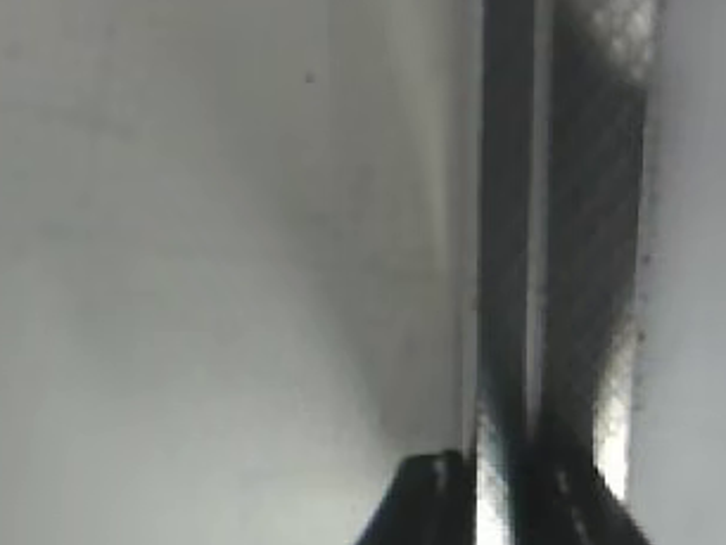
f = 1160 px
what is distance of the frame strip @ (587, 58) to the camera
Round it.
approximately 11 cm

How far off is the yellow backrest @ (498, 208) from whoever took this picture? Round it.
yellow backrest not visible

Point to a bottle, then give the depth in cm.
not visible

